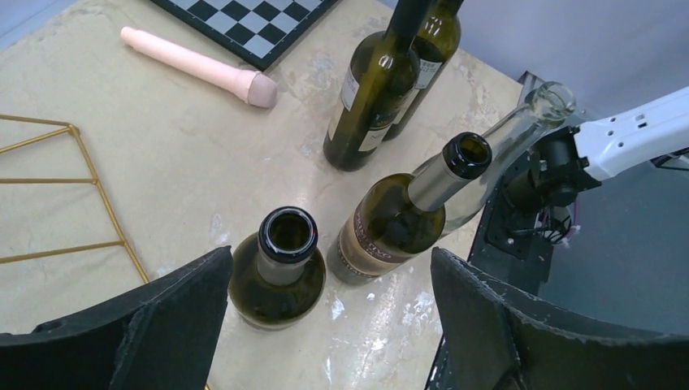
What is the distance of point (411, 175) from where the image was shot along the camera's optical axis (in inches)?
11.44

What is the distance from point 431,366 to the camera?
442mm

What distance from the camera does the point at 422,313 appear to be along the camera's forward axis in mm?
463

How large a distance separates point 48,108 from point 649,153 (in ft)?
2.407

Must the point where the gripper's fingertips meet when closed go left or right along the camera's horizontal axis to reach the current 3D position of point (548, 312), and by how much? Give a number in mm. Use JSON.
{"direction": "right", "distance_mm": 55}

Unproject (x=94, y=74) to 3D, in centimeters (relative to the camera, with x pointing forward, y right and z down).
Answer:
(48.4, -35.8, -17.4)

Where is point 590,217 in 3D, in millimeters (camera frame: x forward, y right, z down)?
(587, 409, 33)

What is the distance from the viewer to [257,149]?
0.498 metres

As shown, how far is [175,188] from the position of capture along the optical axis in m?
0.449

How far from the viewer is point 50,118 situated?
44.6cm

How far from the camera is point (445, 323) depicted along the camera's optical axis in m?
0.126

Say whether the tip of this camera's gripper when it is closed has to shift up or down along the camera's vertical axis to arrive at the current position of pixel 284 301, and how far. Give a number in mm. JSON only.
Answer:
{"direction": "down", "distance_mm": 45}

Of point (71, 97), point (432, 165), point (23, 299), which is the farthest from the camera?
point (71, 97)

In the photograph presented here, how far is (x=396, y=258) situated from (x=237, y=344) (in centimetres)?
22.2

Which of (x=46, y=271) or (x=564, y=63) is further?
(x=564, y=63)

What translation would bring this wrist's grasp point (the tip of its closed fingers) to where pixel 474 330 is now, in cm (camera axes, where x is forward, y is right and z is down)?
(-5.0, 4.3, 1.3)

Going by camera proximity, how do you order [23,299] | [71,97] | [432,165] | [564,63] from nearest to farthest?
1. [432,165]
2. [23,299]
3. [71,97]
4. [564,63]

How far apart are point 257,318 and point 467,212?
0.224 meters

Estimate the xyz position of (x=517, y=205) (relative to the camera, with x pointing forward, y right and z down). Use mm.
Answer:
(540, 260, 11)

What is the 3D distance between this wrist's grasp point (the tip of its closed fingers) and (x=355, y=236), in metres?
0.179

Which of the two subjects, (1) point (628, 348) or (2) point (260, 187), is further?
(2) point (260, 187)

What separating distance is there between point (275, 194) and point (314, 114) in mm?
148

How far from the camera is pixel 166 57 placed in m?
0.495

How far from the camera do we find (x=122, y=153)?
0.450m

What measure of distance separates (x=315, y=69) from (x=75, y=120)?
34.7cm

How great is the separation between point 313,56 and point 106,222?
39.5cm
